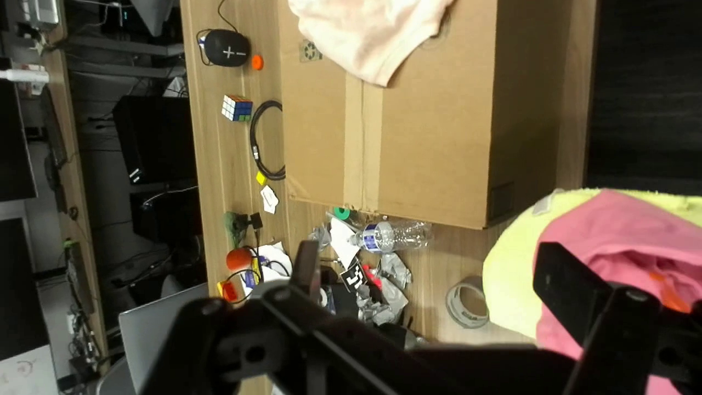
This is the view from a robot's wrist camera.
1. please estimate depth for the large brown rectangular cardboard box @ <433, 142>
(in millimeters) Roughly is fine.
483 mm
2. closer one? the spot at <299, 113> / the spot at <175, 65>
the spot at <299, 113>
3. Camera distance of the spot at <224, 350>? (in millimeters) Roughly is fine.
100 mm
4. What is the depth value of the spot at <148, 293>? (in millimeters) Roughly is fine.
2671 mm
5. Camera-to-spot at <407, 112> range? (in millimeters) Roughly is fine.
501 mm
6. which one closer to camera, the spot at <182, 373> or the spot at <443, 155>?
the spot at <182, 373>
